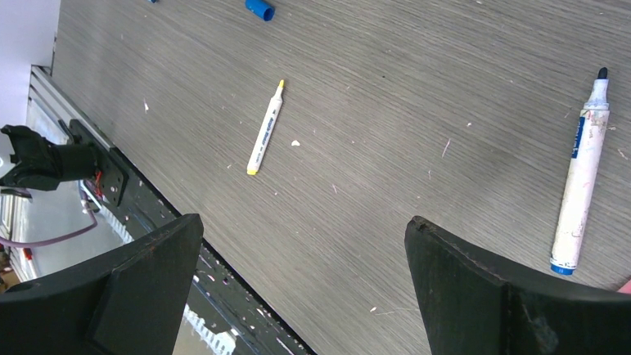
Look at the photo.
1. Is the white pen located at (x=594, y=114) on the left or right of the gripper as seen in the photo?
Right
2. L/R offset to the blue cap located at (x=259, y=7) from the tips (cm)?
Left: 4.5 cm
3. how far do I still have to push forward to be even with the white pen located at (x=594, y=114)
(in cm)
9.2 cm
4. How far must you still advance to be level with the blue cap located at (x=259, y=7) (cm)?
28.7 cm
